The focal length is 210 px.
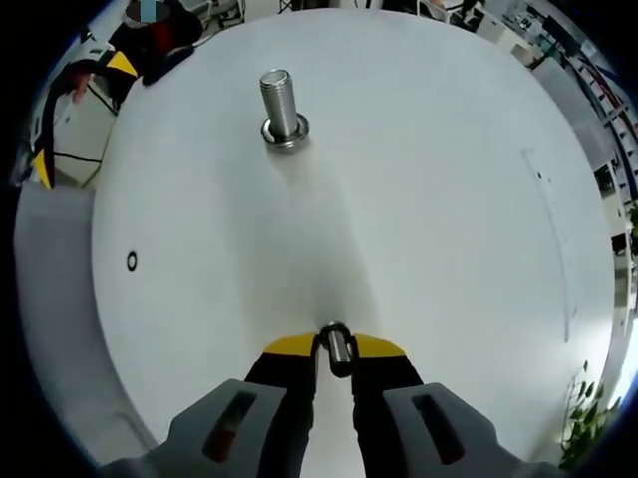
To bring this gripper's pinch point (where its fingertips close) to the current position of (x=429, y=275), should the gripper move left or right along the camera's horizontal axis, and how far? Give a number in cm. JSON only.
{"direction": "right", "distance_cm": 7.0}

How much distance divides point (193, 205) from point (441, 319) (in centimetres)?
21.2

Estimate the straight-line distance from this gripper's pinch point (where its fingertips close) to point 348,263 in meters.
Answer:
0.052

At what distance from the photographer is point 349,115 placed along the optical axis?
6.44 inches

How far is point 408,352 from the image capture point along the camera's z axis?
13.0 centimetres

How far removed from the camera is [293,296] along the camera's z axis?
0.136 meters

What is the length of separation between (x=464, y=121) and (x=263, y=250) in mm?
244

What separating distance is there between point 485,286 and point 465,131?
159mm

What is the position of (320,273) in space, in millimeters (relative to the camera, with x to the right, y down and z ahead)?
(-4, 19, 139)

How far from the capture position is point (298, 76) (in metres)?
0.174

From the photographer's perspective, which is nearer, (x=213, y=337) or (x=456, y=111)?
(x=213, y=337)

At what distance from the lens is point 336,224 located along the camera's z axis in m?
0.145

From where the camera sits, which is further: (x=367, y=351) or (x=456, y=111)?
(x=456, y=111)

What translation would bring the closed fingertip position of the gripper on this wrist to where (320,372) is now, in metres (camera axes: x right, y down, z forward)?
(-0.008, 0.027, 0.001)

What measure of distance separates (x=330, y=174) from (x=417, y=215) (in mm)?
72

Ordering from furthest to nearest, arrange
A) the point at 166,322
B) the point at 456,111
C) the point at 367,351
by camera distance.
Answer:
1. the point at 456,111
2. the point at 166,322
3. the point at 367,351

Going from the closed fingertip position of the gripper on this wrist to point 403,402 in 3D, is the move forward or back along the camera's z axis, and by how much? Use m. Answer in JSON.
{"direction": "back", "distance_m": 0.076}

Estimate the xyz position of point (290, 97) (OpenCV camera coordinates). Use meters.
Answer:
(-0.022, -0.089, 0.104)

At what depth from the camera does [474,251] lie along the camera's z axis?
144 mm

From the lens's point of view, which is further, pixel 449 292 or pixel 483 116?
pixel 483 116

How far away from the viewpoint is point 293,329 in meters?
0.132

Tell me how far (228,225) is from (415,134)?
0.176 metres

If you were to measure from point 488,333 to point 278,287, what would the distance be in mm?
180

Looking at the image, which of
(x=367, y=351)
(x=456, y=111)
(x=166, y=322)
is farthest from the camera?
(x=456, y=111)

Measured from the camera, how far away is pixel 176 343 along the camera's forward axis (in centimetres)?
12.6

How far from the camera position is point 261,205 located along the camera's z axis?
0.480 feet

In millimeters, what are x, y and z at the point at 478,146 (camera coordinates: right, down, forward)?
(162, -104, 165)
